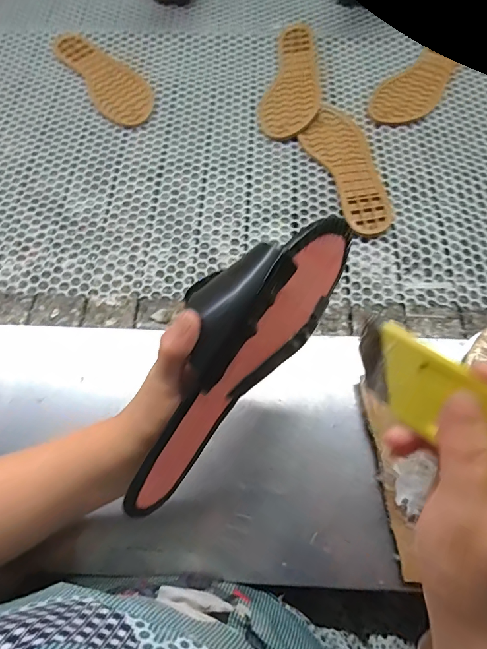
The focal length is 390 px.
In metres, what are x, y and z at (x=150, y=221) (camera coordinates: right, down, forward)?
(-0.128, -0.142, 0.544)

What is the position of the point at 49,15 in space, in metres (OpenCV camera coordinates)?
(-0.364, -0.582, 0.741)

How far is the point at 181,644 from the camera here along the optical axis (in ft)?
0.68

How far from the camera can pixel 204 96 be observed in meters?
0.65

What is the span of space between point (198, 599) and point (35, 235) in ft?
1.55

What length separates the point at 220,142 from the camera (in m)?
0.61

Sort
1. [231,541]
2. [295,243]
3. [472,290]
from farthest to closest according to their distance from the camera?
[472,290] > [231,541] > [295,243]

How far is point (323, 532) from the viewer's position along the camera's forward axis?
1.200 ft

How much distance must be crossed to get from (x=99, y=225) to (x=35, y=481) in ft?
1.21

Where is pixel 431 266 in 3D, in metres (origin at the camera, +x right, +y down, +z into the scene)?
(0.239, -0.074, 0.502)

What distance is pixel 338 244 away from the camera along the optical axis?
27.9cm

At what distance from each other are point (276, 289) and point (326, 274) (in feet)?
0.19

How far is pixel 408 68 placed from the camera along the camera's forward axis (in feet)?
2.15

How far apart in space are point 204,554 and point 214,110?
0.62m

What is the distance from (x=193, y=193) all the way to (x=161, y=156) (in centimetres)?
8.8

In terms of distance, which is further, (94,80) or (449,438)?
(94,80)

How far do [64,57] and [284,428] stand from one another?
2.415 ft

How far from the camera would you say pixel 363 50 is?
67.9 centimetres

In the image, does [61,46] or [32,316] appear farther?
[61,46]

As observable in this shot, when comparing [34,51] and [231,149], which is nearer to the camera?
[231,149]

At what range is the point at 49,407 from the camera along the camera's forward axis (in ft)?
1.39

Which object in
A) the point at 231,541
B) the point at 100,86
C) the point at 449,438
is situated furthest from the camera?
the point at 100,86

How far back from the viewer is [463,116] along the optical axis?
2.016ft
